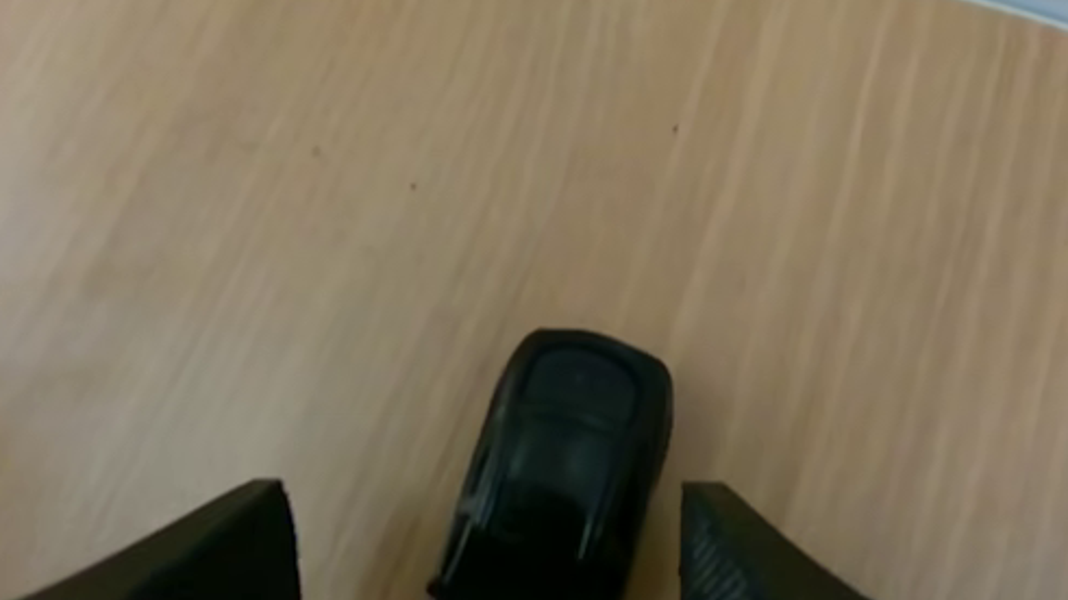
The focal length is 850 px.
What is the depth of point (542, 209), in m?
0.153
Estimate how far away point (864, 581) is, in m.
0.133
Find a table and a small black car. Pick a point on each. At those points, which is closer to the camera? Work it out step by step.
Table: at (188, 109), depth ≈ 16.3 cm
Small black car: at (538, 594), depth ≈ 11.8 cm
Comparison: 11.8 < 16.3
Closer to the camera: small black car
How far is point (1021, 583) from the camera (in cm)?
13.2
